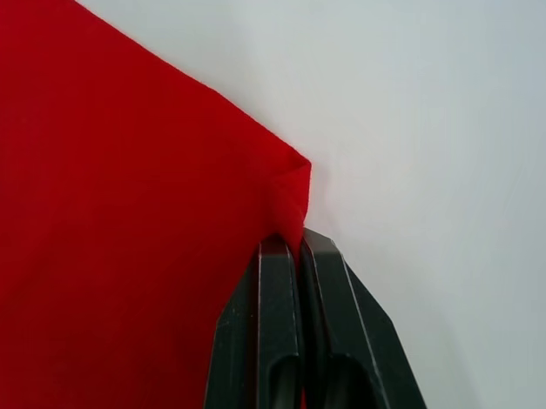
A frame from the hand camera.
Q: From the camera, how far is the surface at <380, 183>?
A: The surface at <380, 183> sits about 108 mm away.
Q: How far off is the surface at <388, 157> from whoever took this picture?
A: It's 109 mm away.
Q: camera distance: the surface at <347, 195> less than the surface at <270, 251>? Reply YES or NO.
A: NO
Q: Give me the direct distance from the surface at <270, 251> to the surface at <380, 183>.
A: About 50 mm, straight-line.
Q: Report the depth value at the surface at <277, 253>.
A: Its depth is about 74 mm.
